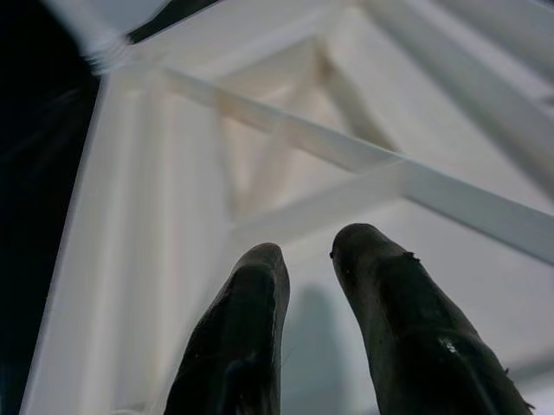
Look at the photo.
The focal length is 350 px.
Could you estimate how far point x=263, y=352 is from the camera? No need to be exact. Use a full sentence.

The distance between the lens and point x=263, y=352 is 6cm.

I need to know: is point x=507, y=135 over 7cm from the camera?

yep

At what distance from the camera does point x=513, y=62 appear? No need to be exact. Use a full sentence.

From the viewpoint of this photo, point x=513, y=62 is 18cm away.

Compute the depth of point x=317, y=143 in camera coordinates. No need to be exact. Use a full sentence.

From the lens, point x=317, y=143 is about 21cm away.

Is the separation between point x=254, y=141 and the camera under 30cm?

yep

